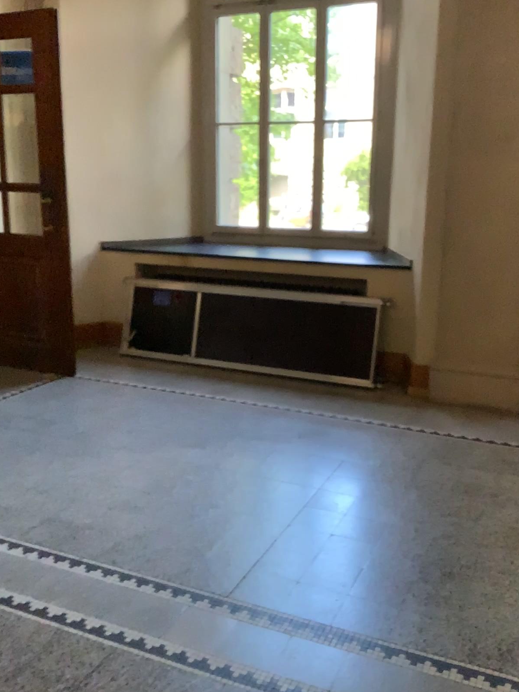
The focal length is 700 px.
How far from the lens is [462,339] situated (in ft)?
15.3

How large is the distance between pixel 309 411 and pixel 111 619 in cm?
235

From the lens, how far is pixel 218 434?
417cm

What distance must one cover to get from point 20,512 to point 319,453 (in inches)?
62.3

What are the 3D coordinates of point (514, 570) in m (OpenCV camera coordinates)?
(1.00, 0.88, 2.74)

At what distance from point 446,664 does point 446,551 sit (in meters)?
0.71

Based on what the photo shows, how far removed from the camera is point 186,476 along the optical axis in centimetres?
359

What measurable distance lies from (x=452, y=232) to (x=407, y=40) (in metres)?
1.39

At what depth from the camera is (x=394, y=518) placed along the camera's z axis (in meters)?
3.16

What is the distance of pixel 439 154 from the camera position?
457 centimetres

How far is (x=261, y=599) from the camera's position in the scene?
2.56 m

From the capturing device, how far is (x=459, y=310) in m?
4.63

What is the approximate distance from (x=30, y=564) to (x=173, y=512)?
0.67 metres

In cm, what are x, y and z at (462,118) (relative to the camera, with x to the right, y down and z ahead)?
(130, -146, 439)

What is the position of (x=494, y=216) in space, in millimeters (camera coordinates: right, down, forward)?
(1528, -840, 4456)

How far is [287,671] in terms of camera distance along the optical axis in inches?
86.6

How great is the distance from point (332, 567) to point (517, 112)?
10.1 ft

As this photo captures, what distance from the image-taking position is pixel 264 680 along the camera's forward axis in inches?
84.8
